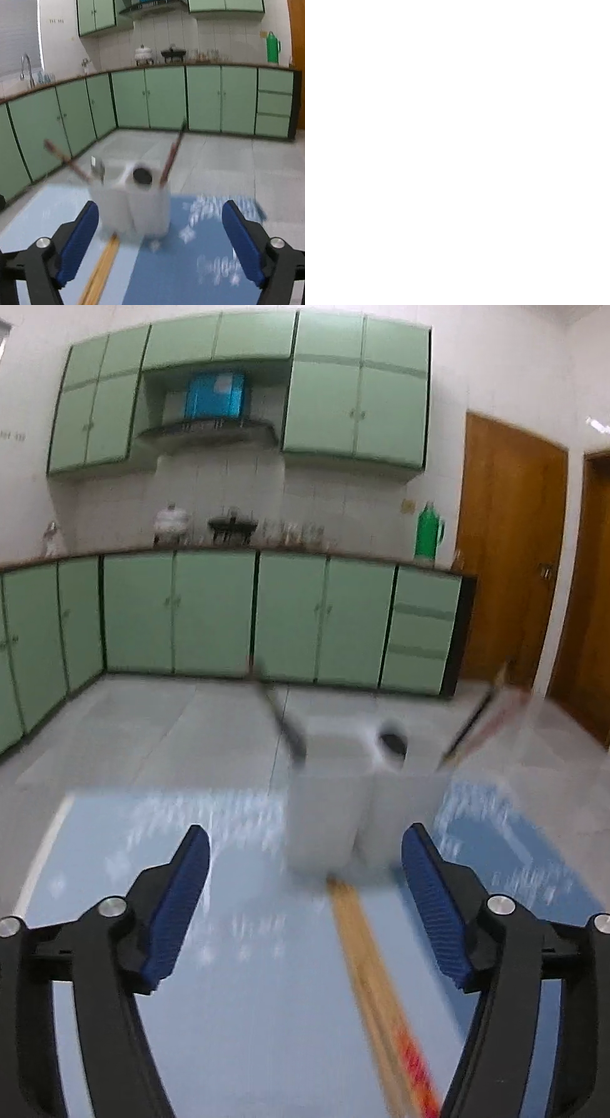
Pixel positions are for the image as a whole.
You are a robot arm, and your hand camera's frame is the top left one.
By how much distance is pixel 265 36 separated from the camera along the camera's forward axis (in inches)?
69.20

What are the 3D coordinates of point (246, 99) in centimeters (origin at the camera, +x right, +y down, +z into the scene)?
(92.9, -53.3, 174.7)

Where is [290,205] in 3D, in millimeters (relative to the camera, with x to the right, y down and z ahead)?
(871, 335, 984)

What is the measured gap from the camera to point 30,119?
1366 mm

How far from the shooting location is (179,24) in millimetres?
2129

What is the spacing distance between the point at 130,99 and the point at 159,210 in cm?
213.4

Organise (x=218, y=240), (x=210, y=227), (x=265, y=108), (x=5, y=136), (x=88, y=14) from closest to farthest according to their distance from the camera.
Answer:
(x=218, y=240)
(x=210, y=227)
(x=5, y=136)
(x=265, y=108)
(x=88, y=14)

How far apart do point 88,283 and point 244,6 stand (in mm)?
2243

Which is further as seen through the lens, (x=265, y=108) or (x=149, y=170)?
(x=265, y=108)

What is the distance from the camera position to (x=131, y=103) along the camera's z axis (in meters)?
2.322

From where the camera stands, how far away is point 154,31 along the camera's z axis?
7.522 feet

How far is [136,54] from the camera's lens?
7.226 ft

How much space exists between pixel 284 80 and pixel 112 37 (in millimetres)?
2394

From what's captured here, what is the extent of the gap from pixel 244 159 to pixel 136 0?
2.484 m

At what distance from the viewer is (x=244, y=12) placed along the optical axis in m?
1.454

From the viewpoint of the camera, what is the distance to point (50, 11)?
173.6 centimetres

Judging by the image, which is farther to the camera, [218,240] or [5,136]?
[5,136]
